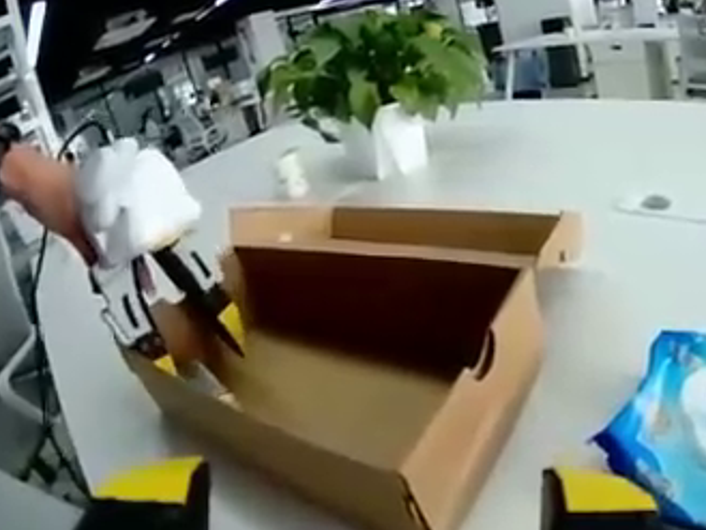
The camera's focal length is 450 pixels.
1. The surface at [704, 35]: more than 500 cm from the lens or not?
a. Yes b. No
b
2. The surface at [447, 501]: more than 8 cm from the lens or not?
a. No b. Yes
b
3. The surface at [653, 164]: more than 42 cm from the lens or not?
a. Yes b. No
a
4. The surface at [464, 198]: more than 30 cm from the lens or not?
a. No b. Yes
b
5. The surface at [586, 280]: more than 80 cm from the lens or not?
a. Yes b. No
b
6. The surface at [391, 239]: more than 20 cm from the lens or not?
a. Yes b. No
a
